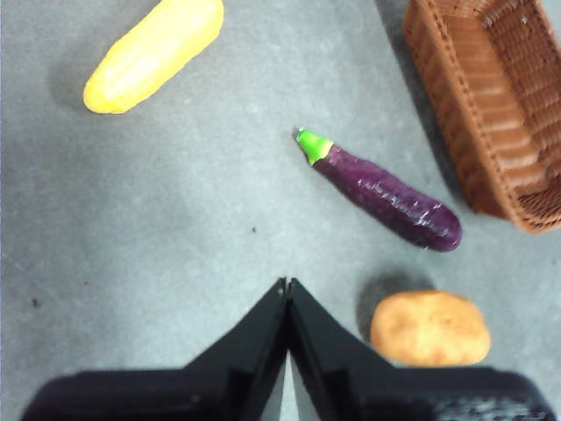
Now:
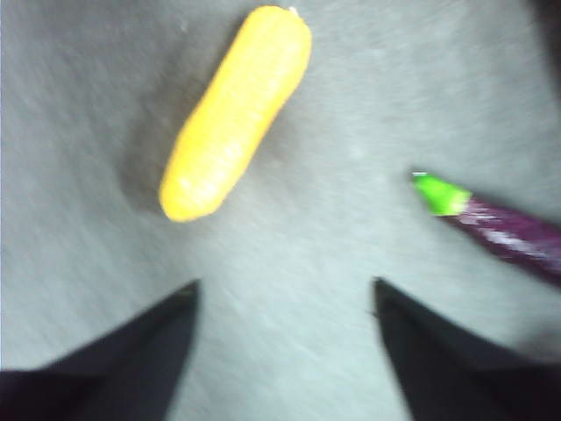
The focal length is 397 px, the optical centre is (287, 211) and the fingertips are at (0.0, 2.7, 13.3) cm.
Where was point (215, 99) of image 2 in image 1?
[144, 25]
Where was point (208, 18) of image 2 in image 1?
out of view
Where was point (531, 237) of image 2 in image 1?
[377, 178]
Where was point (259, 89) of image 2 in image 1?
[181, 25]
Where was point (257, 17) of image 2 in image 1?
out of view
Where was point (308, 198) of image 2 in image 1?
[211, 131]
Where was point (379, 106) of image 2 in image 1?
[275, 82]
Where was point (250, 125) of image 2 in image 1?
[171, 48]
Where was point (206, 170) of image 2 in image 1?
[128, 69]
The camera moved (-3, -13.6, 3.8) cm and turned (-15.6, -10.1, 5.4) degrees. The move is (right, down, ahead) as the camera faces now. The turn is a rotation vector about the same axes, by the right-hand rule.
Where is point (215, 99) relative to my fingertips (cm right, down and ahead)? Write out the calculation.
In image 1: (144, 25)
Lens distortion: small
Without the rotation = (144, 25) rotated by (15.6, 10.1, -5.4) degrees = (177, -100)
Parallax in y = -100 - 99 = -199 px
Pixels from centre = -100 - 211 = -311 px
Depth = (focal length * move down - pixels from centre * move ahead) / parallax = (397 * (-13.6) - (-311) * 3.8) / (-199) = (-5399.2 - (-1181.8)) / (-199) = -4217.4 / (-199) = 21.2 cm
Right of the camera = (x - centre x) * depth / focal length = (215 - 287) * 21.2 / 397 = -3.8 cm
Down from the camera = (y - centre y) * depth / focal length = (99 - 211) * 21.2 / 397 = -6.0 cm
From the fingertips = (right, down, depth) - fingertips = (-3.8, -6.0, 21.2) - (0.0, 2.7, 13.3) = (-3.8, -8.7, 7.9) cm
Between the fingers? no
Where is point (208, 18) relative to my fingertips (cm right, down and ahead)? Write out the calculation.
In image 1: out of view, so can't triangulate
Depth ~ 25.0 cm
Right of the camera ~ -4.9 cm
Down from the camera ~ -12.0 cm
From the fingertips = (right, down, depth) - fingertips = (-4.9, -12.0, 25.0) - (0.0, 2.7, 13.3) = (-4.9, -14.7, 11.7) cm
Between the fingers? no
